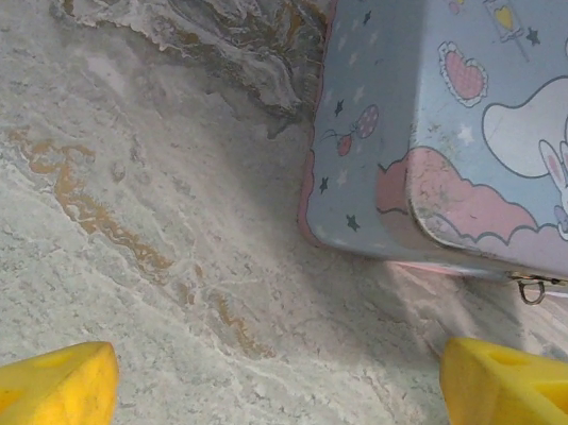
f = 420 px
Q1. Would you say the point at (x=196, y=269) is behind the pastel cartoon tin at (x=479, y=111), depth-wise, from the camera's view? (yes/no)
A1. yes

Q2. Estimate the depth separation of the point at (x=422, y=305) relative to the point at (x=66, y=336).
A2. Something like 5.6 cm.

Q3. Not the pixel distance, the real one: how far is the point at (x=422, y=305) from the point at (x=231, y=204)?
A3. It comes to 10.2 cm.

Q4. How far is it from the point at (x=332, y=240) over to the pastel cartoon tin at (x=479, y=111)?
A4. Estimated: 6.7 cm.

